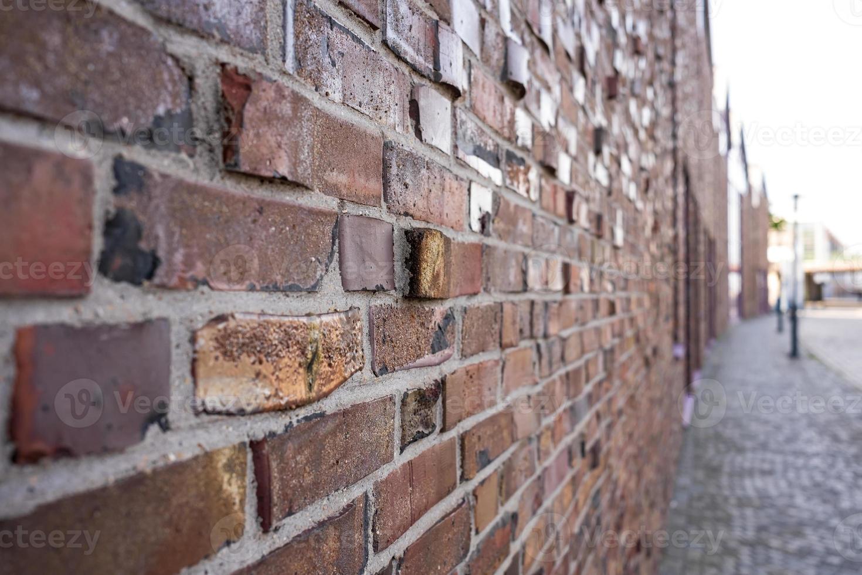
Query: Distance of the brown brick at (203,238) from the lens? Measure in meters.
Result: 0.528
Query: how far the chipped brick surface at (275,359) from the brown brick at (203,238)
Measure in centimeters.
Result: 12.9
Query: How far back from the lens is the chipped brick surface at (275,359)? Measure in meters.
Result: 0.594
